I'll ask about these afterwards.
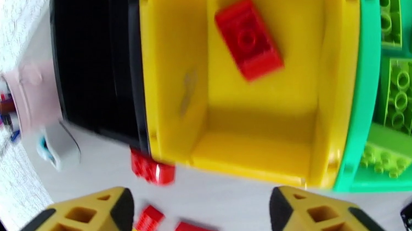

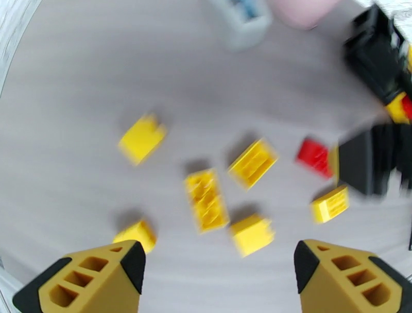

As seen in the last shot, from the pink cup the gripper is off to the left.
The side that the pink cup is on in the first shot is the left.
